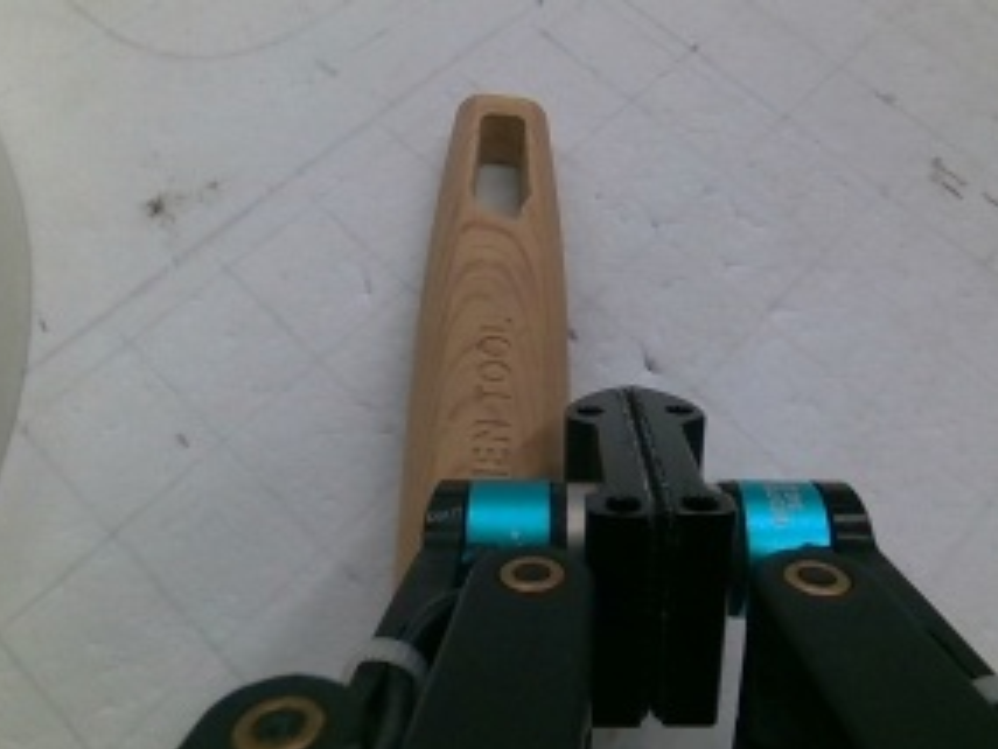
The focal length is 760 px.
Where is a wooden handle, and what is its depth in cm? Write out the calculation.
Position in the image: (491, 334)
Edges: (416, 333), (566, 345)
Apparent size = sqrt((566 - 416)**2 + (345 - 333)**2) = 150 px
Real size ~ 2.3 cm
Depth = focal length * real size / apparent size = 760 * 2.3 / 150 = 11.7 cm
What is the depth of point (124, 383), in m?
0.121
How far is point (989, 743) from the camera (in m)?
0.050
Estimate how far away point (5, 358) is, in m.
0.117
